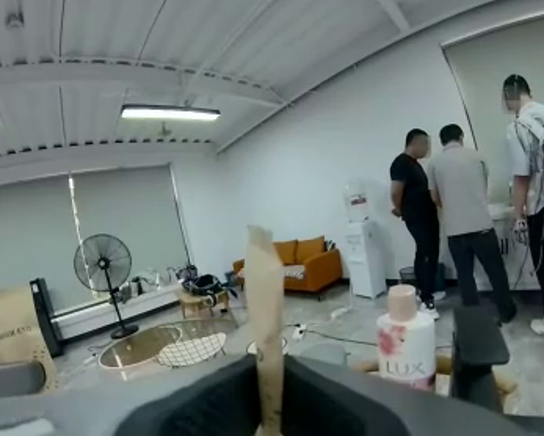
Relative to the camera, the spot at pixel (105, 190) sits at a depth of 3.58 m.
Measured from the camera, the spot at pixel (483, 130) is 1.88 m away.
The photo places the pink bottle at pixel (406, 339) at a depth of 0.22 m.
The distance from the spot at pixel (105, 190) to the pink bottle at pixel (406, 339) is 4.54 m.
